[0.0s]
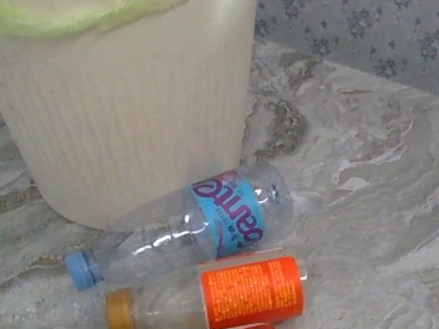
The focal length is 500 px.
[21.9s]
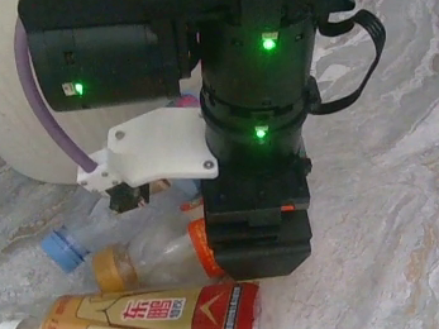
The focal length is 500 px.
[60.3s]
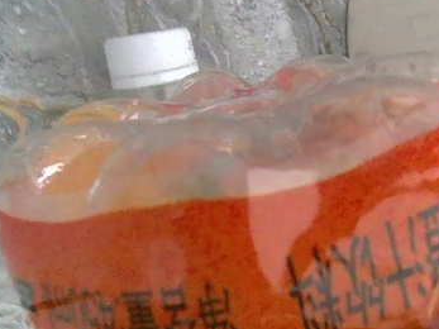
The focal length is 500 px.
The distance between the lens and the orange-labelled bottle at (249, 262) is 5 cm.
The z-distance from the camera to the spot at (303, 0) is 28 cm.
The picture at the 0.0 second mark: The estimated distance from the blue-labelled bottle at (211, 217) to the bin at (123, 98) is 12 cm.
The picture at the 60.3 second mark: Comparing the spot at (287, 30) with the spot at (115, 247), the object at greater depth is the spot at (287, 30).
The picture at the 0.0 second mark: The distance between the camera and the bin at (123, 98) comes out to 37 cm.
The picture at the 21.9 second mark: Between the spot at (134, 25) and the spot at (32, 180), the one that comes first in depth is the spot at (134, 25).
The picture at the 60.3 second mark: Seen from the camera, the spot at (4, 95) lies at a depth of 18 cm.
